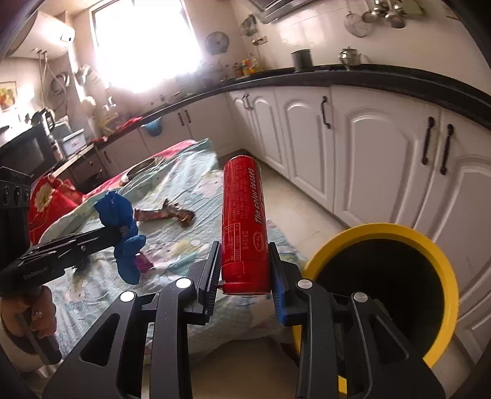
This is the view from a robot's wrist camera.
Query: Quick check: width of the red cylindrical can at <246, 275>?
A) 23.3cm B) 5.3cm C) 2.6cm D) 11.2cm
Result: C) 2.6cm
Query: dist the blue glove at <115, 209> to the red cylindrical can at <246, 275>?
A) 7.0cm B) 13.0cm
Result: B) 13.0cm
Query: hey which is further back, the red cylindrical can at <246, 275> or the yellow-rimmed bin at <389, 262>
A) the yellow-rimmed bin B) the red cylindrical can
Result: A) the yellow-rimmed bin
